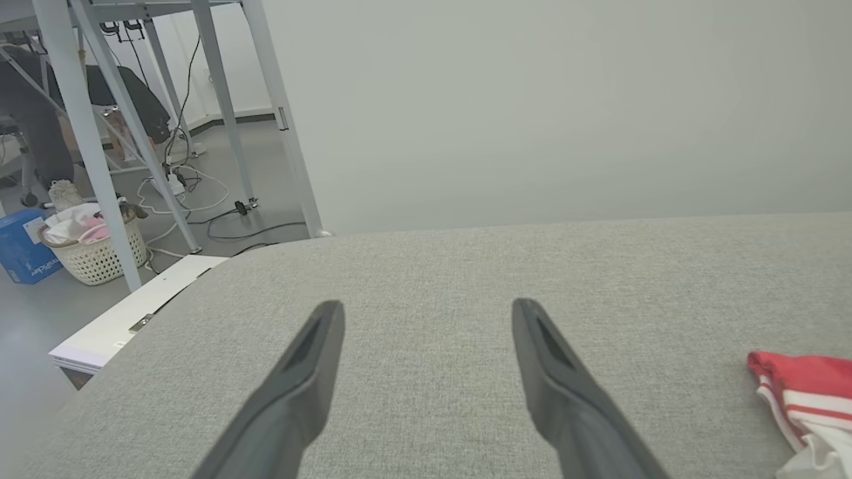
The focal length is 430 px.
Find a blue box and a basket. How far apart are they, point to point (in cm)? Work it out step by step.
Blue box: pixel (29, 261), depth ≈ 135.5 cm
Basket: pixel (91, 261), depth ≈ 123.3 cm
Gap across the image ≈ 31.1 cm
Depth gap = 135.5 - 123.3 = 12.2 cm
Distance = √(gap across the image² + depth gap²) = √(31.1² + 12.2²) = 33.4 cm
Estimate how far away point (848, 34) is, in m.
0.461
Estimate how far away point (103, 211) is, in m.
0.981
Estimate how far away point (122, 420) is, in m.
0.284
